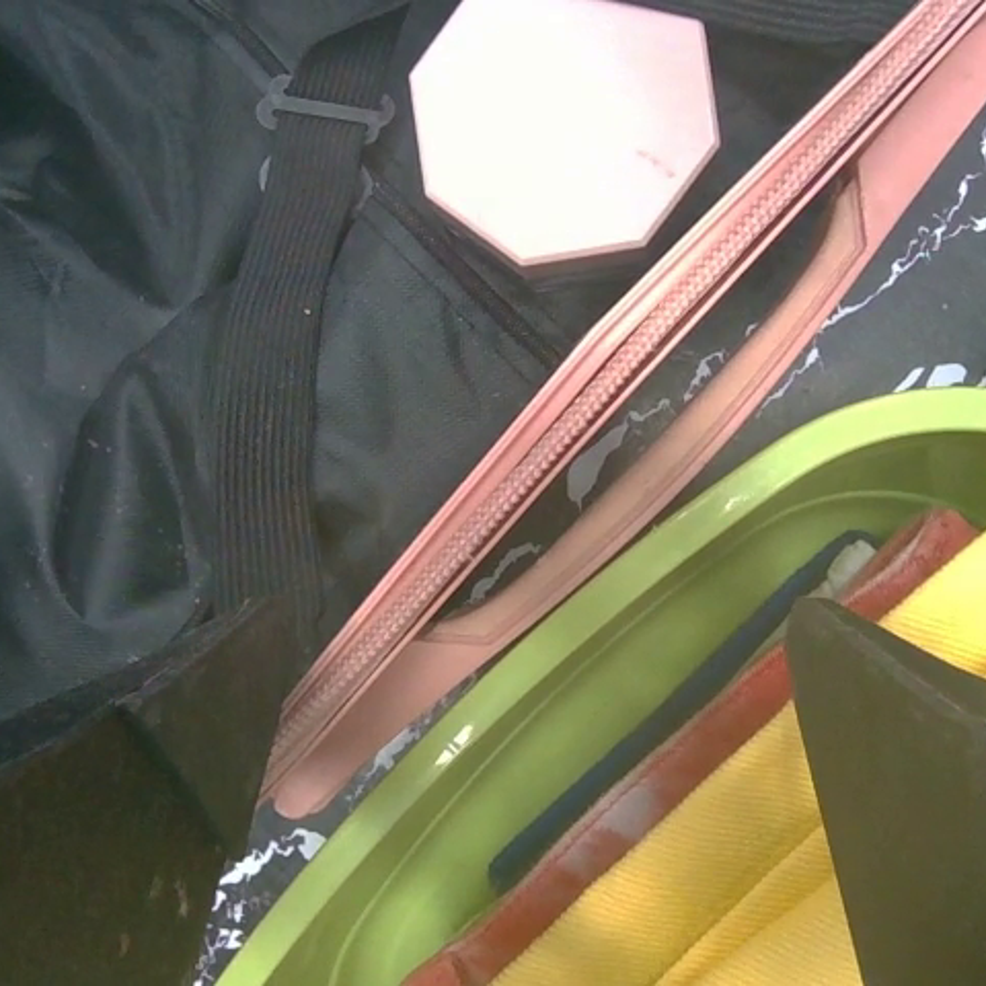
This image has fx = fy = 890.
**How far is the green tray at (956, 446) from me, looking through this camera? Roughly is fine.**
Approximately 7 inches.

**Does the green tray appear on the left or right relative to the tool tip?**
The answer is right.

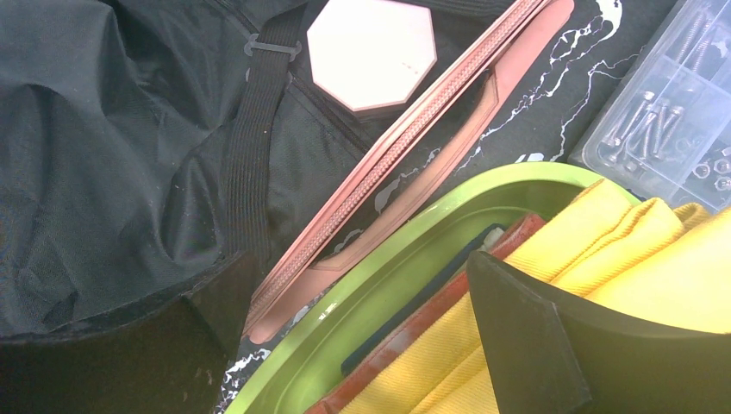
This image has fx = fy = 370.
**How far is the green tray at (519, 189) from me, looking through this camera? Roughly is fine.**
Approximately 7 inches.

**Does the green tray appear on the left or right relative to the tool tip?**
The answer is right.

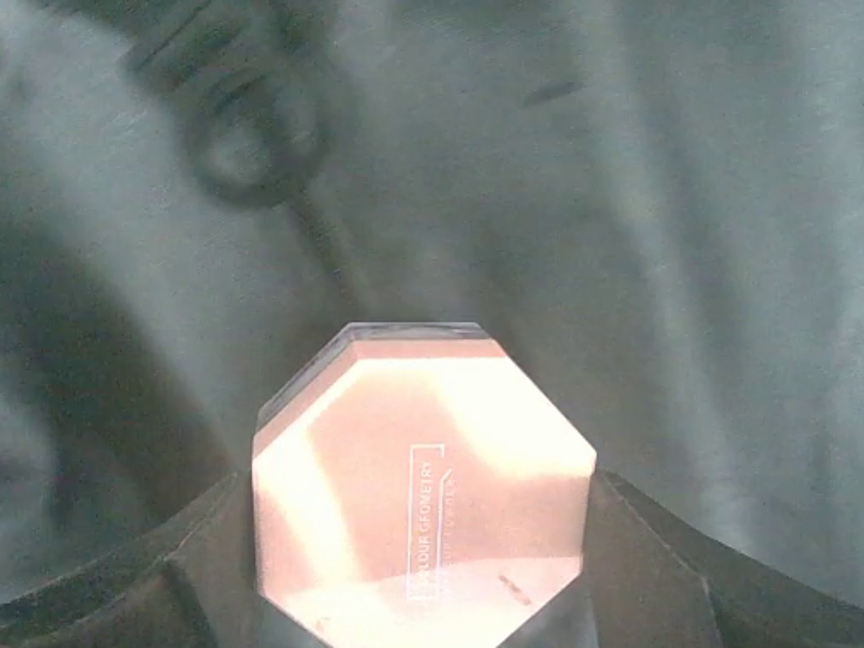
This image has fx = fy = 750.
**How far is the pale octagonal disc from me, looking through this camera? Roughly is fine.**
Approximately 5 inches.

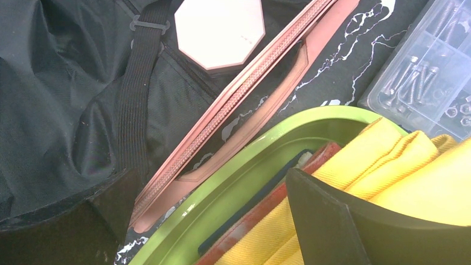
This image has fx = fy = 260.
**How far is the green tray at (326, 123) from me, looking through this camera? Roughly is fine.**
Approximately 7 inches.

